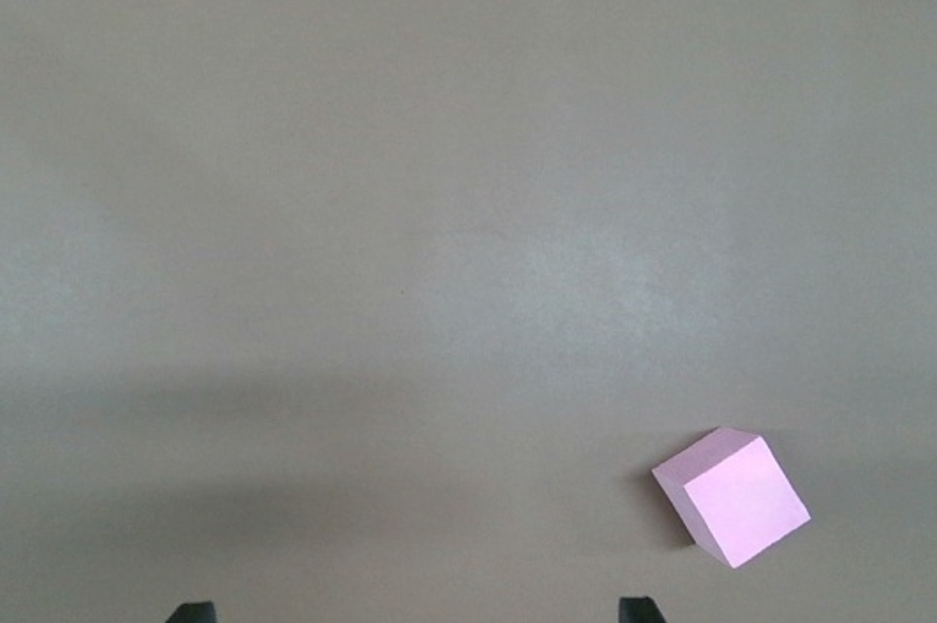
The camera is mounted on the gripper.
Q: How much is the width of the pink matte cube?
a: 0.071 metres
b: 0.143 metres
c: 0.588 metres
d: 0.290 metres
A: a
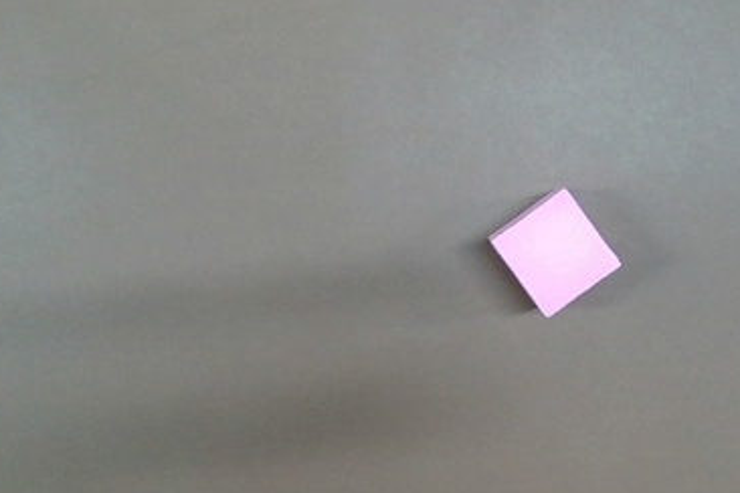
Q: How much is the width of the pink block seen at (555, 247)?
a: 0.087 metres
b: 0.057 metres
A: b
